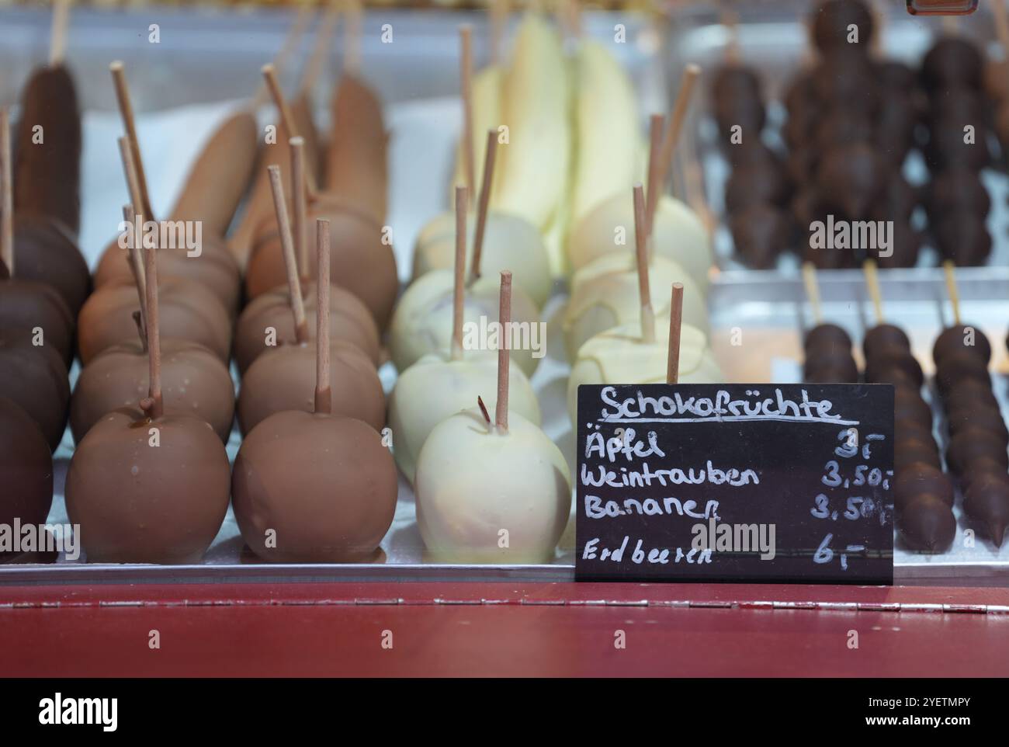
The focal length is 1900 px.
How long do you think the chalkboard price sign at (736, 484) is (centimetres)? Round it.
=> around 14 cm
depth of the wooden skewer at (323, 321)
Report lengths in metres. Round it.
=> Maybe 0.88 m.
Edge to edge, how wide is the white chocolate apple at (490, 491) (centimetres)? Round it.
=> About 7 cm.
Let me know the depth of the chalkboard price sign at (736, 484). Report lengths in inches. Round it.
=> It's 34 in away.
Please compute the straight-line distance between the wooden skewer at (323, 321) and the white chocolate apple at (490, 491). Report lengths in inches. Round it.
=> Straight line: 4 in.
